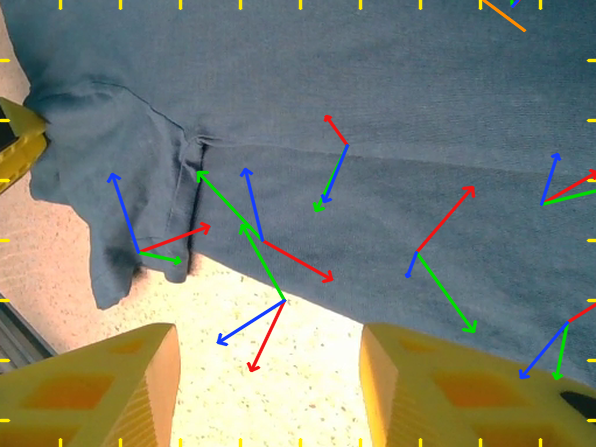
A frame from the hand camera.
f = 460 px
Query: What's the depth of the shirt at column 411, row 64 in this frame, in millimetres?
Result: 184
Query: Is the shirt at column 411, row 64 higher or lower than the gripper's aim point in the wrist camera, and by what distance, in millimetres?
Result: up by 31
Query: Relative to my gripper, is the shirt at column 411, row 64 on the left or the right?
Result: right
